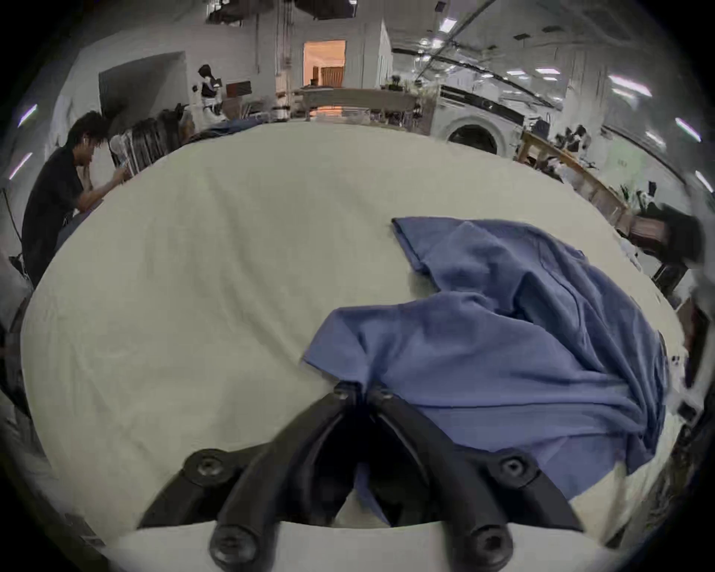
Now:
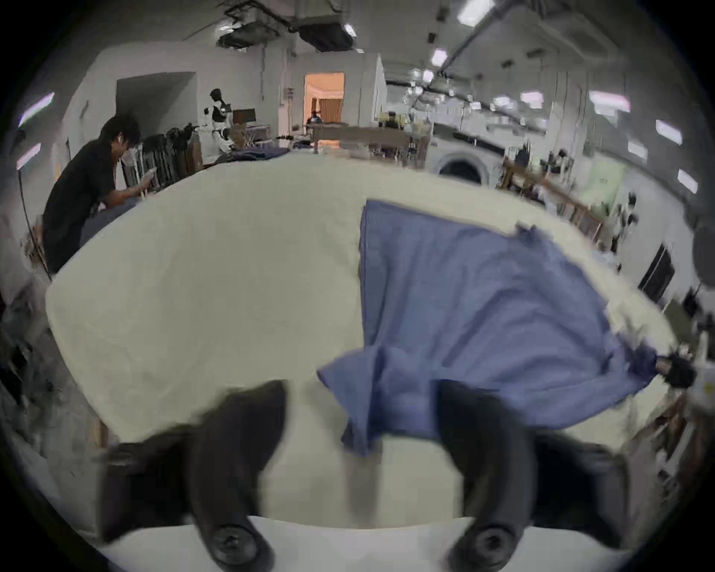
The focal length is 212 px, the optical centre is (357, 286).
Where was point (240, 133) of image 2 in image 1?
[234, 107]
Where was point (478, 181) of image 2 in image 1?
[494, 151]
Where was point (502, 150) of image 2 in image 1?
[520, 117]
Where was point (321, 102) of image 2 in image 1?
[323, 71]
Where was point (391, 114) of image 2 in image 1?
[395, 78]
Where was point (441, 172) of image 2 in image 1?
[451, 139]
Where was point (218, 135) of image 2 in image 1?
[209, 111]
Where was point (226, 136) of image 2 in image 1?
[218, 112]
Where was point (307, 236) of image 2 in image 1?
[198, 262]
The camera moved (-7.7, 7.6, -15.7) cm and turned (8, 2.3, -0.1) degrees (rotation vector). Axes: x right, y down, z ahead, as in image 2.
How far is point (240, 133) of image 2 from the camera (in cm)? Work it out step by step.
In image 1: (234, 107)
Lens distortion: too large to triangulate
Depth by eye ≈ 314.4 cm
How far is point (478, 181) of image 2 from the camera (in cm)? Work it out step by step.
In image 1: (494, 151)
Lens distortion: too large to triangulate
Depth by eye ≈ 133.7 cm
